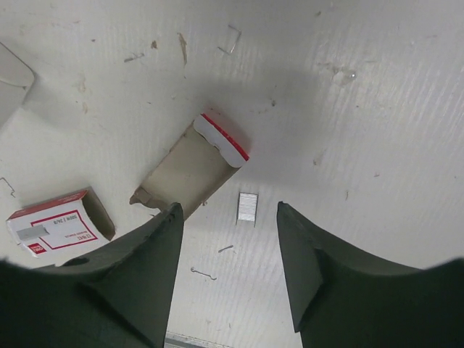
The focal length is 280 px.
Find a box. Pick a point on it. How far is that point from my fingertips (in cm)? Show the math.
Where the fingertips would meet: at (230, 209), depth ≈ 14.9 cm
Box: at (69, 224), depth ≈ 19.2 cm
Forward = object depth - fingertip depth = 19.2 - 14.9 = 4.3 cm
Right of the fingertips ≈ -11.0 cm
Down from the fingertips ≈ 1.5 cm
Distance = √(forward² + right² + down²) = √(4.3² + (-11.0)² + 1.5²) = 11.9 cm
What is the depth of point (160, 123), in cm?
17.1
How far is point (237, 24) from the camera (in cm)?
14.3
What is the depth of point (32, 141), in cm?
18.8
